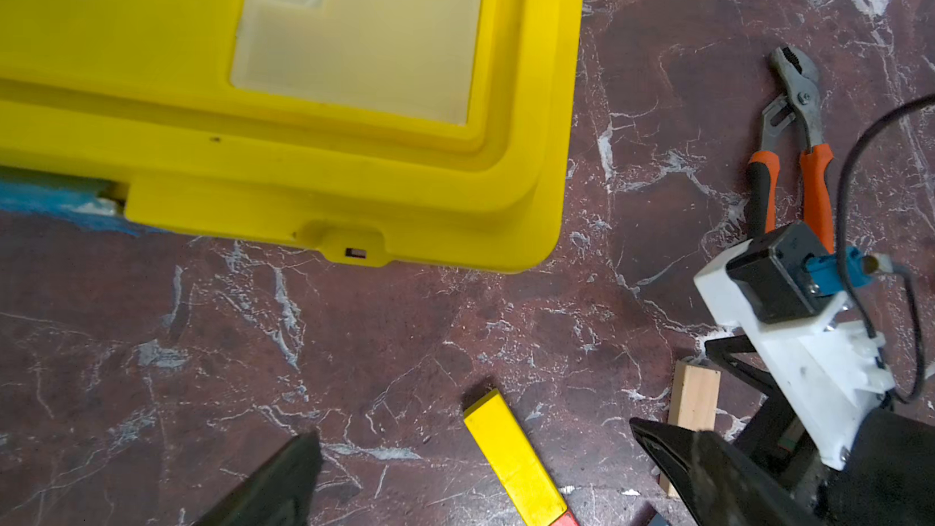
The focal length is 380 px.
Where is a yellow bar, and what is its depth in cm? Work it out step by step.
Location: (491, 423)
Edges: (478, 401), (551, 523)
Span in the image = sqrt((551 - 478)**2 + (523 - 401)**2) = 142 px
Actual span ~ 9.4 cm
Distance = focal length * actual span / span in the image = 380 * 9.4 / 142 = 25.2 cm
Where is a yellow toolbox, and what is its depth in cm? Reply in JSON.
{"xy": [317, 89], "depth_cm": 11.1}
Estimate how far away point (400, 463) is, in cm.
27.2
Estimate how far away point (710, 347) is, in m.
0.28
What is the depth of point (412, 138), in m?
0.12
